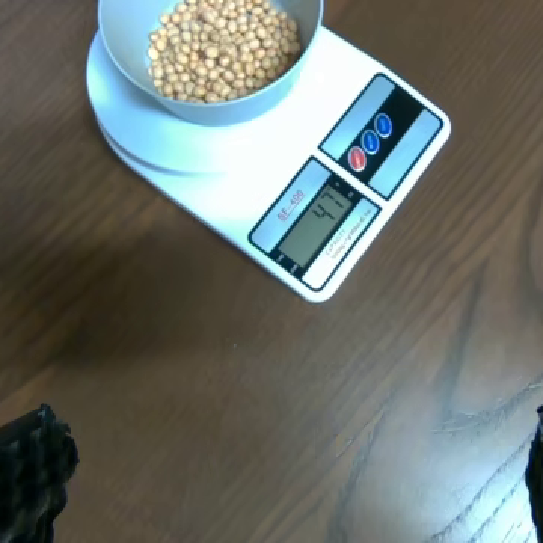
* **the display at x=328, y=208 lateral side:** Right
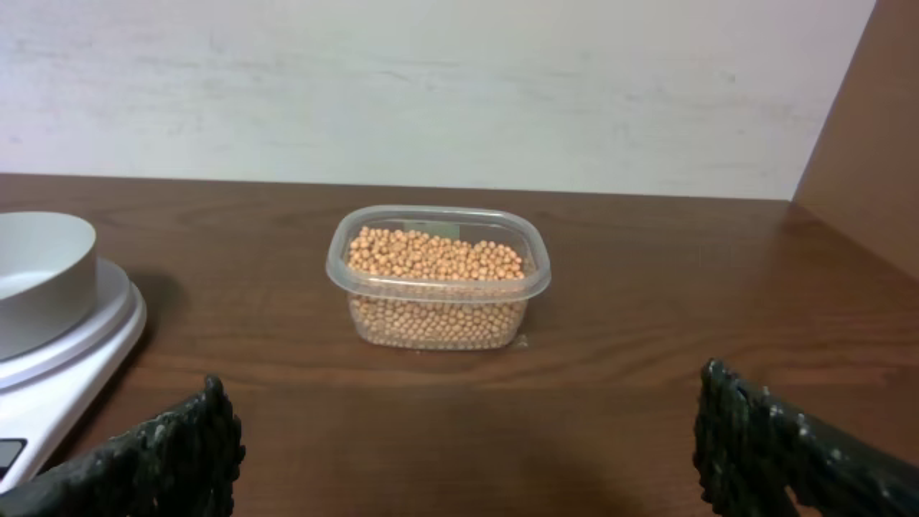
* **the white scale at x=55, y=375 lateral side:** Left
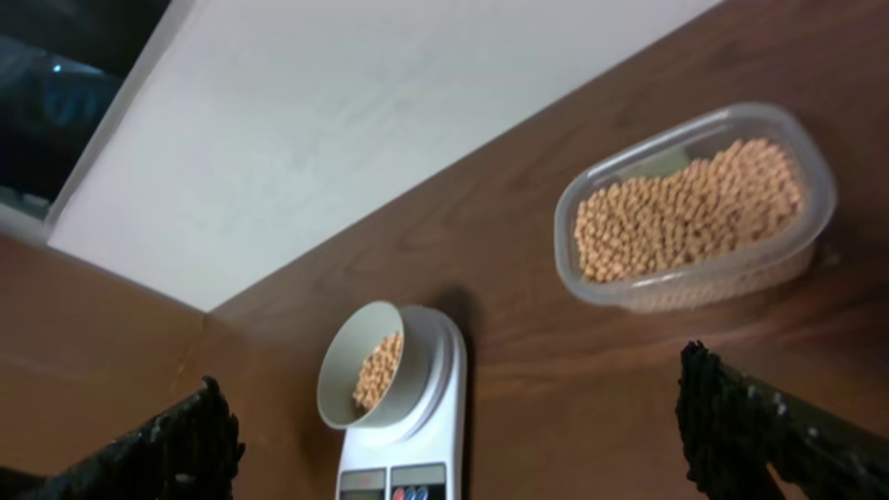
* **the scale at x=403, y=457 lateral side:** Left
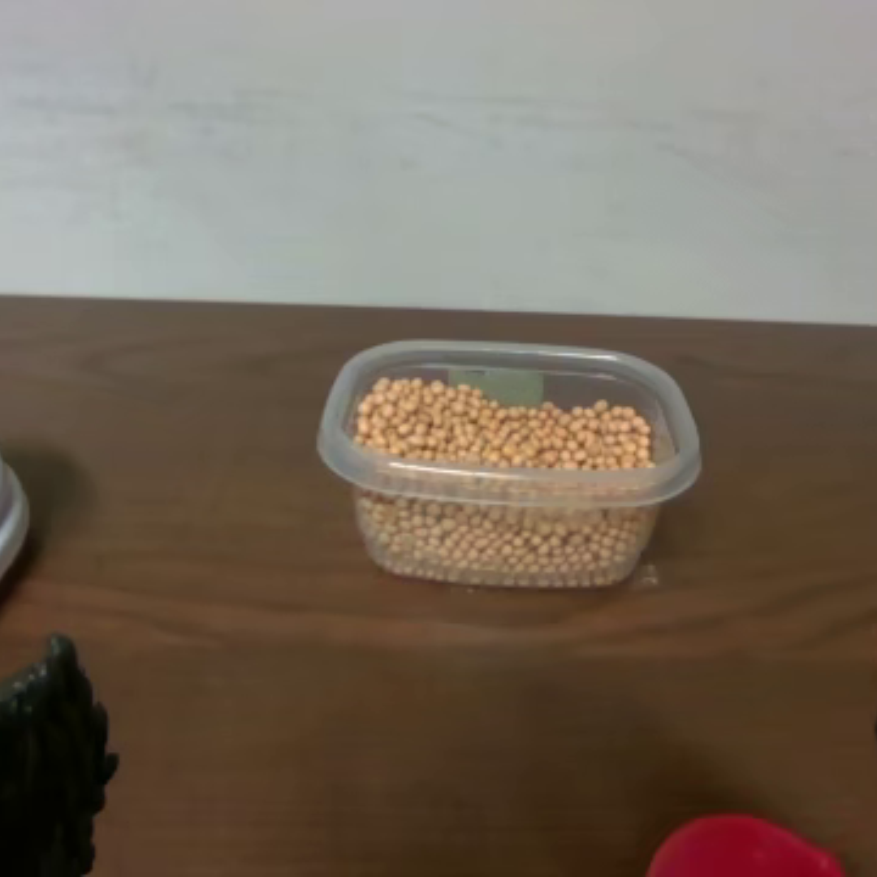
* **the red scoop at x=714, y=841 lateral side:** Right
